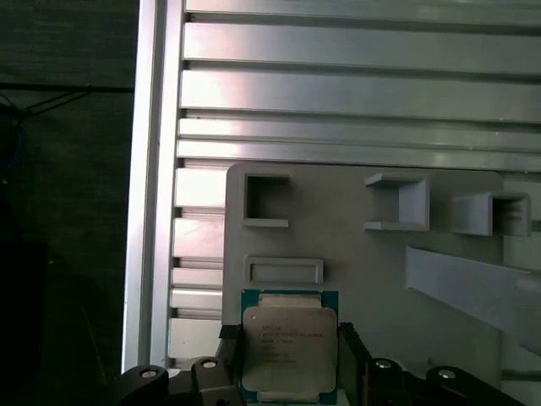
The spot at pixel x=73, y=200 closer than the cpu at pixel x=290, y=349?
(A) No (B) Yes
A
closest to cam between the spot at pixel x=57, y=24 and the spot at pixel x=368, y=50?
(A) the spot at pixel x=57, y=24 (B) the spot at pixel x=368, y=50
B
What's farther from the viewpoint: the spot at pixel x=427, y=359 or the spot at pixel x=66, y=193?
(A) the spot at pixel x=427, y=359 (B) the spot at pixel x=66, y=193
B
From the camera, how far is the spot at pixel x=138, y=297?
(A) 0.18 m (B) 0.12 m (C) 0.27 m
C
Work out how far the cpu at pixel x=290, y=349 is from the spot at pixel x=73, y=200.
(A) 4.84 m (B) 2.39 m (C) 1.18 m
C
